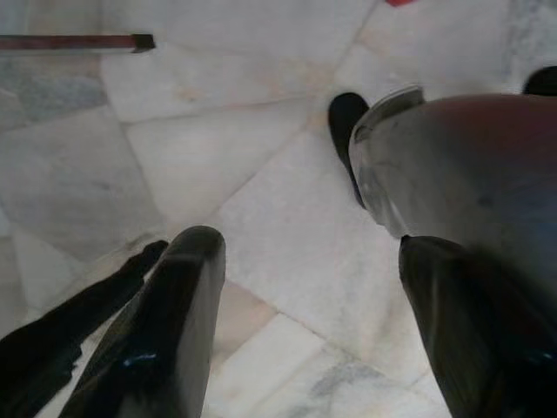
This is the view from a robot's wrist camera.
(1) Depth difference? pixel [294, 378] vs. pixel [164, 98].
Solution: By about 10.0 centimeters.
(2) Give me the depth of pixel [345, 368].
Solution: 68.4 centimeters from the camera.
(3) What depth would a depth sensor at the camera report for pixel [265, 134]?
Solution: The camera is 60.0 centimeters from pixel [265, 134].
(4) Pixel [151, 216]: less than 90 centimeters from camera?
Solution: yes
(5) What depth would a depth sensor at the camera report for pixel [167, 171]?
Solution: 63.6 centimeters from the camera.
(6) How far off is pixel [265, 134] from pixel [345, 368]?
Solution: roughly 47.2 centimeters
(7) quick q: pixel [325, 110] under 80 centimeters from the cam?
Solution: yes
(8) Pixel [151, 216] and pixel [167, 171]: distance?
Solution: It's about 9.3 centimeters.
